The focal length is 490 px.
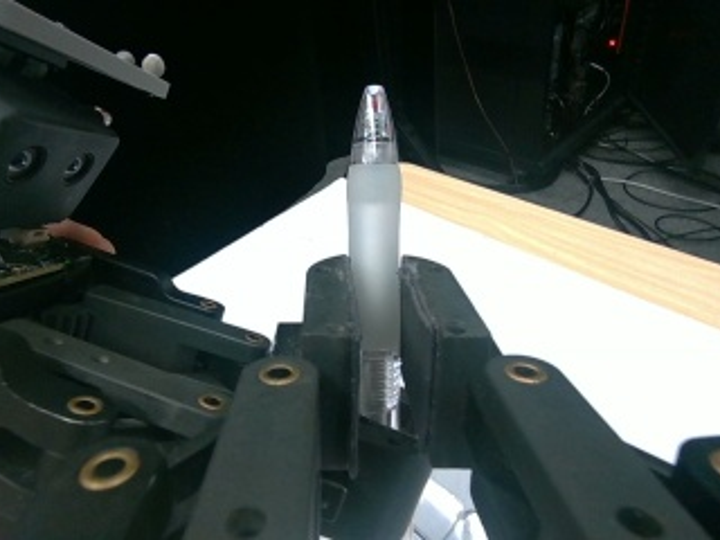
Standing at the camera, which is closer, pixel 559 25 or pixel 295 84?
pixel 295 84

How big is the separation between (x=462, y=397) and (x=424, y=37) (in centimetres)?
158.9

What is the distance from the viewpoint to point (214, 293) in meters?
0.45

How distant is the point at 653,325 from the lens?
35.8 centimetres

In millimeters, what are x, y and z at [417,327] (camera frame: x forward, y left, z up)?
(109, -13, -13)

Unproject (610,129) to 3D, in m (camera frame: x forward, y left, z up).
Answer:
(1.882, -0.939, 0.529)

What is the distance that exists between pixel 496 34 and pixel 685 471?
155.3 cm

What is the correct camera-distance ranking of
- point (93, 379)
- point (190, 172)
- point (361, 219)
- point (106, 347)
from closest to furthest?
point (93, 379) < point (106, 347) < point (361, 219) < point (190, 172)

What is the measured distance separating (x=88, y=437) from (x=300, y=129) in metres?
1.27

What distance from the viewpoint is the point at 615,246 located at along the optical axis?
45.7 cm

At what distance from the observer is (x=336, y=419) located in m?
0.09

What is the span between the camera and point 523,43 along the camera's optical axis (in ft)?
4.61

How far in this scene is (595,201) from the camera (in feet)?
5.11

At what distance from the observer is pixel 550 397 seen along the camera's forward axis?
0.272ft

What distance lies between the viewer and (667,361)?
33.3 centimetres

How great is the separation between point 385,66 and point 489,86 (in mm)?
324

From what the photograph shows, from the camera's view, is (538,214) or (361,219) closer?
(361,219)

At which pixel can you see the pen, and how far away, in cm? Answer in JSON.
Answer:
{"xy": [374, 241], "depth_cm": 12.9}
